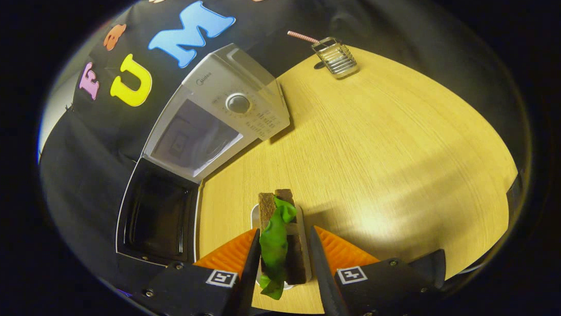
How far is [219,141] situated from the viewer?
442mm

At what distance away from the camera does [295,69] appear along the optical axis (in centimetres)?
59.2

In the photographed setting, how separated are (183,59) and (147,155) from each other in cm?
49.3

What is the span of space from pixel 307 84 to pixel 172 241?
2.132ft

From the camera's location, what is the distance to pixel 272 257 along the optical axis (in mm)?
106

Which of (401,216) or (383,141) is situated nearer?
(401,216)

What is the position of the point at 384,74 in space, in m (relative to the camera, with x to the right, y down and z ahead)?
(0.224, -0.212, 0.270)

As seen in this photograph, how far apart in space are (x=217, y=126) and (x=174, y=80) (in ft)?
1.581

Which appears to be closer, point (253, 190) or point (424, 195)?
point (424, 195)

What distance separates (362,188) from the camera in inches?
7.76

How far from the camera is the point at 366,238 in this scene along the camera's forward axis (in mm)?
156

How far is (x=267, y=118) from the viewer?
1.076ft

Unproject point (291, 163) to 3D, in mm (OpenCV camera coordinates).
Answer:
(21, 13, 314)

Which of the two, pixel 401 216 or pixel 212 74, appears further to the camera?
pixel 212 74

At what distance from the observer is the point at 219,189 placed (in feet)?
1.473

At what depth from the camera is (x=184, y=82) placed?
0.232m

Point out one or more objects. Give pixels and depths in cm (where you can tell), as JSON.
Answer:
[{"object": "sandwich", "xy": [280, 238]}, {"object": "open microwave", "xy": [208, 126], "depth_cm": 39.8}]

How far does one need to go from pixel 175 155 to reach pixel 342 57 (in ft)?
1.823
